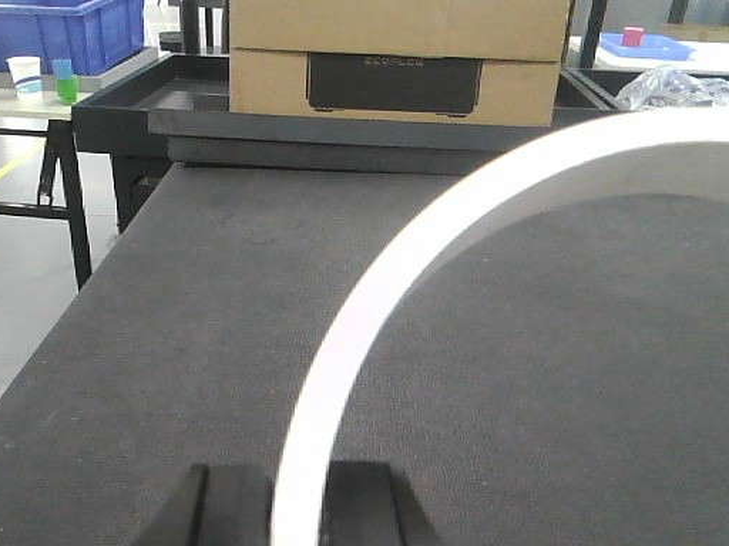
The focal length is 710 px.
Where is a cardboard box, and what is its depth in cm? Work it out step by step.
Pixel: (509, 93)
Edge pixels: (231, 81), (554, 95)
Size in pixels = √((554 - 231)² + (95 - 81)²) = 323 px
Physical size ≈ 45.4 cm
Distance from the camera = focal length · physical size / size in pixels = 710 · 45.4 / 323 = 99.8 cm
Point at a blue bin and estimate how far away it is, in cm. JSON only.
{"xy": [94, 34], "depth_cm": 162.3}
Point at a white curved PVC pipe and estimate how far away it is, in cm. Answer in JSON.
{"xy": [689, 152], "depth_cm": 11.3}
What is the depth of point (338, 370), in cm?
10.5
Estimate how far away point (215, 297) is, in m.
0.71
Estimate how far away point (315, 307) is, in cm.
68.8
